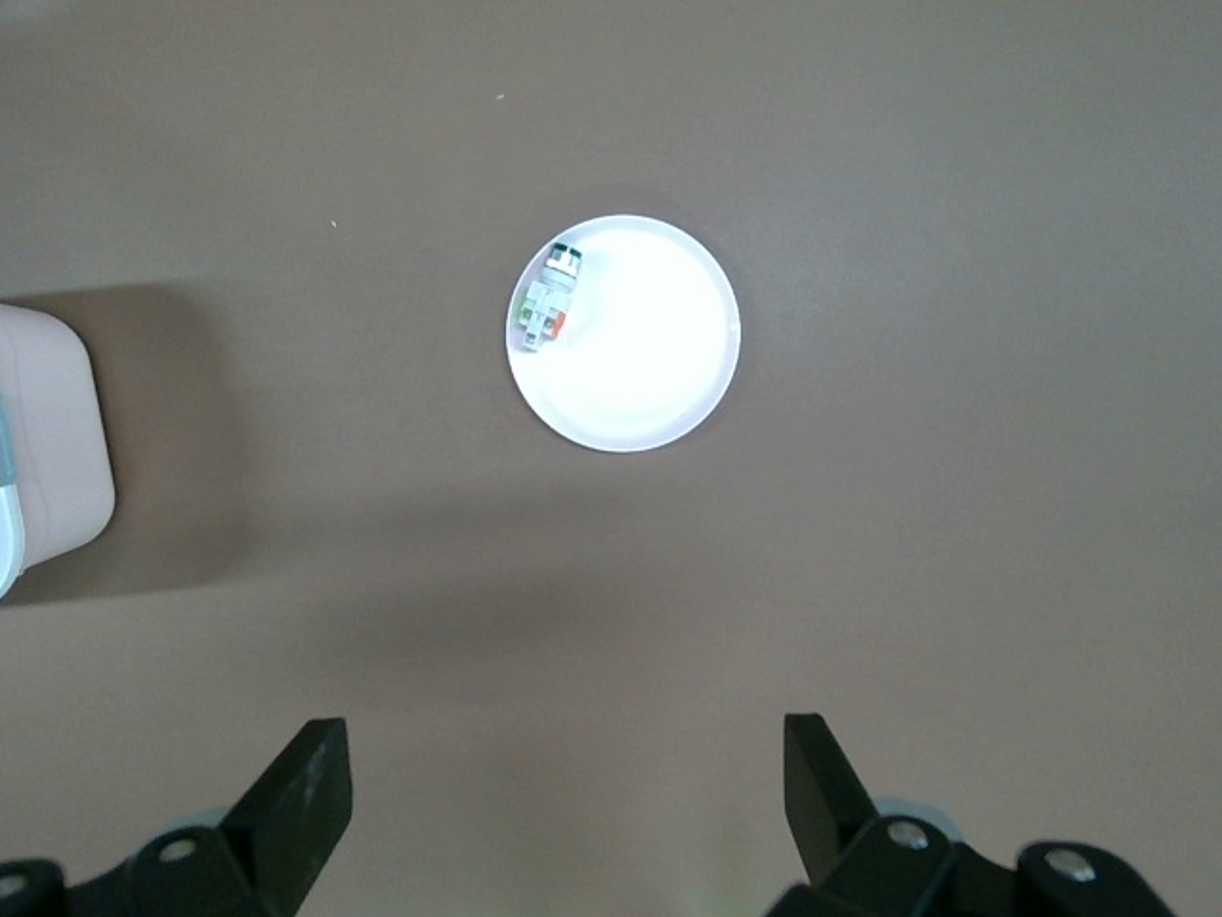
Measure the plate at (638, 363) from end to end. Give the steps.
True size ≈ 18.4 cm
Opposite edges: (623, 216), (623, 451)
Size in pixels = 451 - 216 = 235 px
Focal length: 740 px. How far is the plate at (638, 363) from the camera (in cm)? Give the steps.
Depth = focal length × true size / size in pixels = 740 × 18.4 / 235 = 57.9 cm
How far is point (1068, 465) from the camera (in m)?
0.60
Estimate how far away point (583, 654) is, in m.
0.63
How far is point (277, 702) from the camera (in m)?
0.64
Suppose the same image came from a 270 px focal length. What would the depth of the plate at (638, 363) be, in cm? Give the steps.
Depth = focal length × true size / size in pixels = 270 × 18.4 / 235 = 21.1 cm
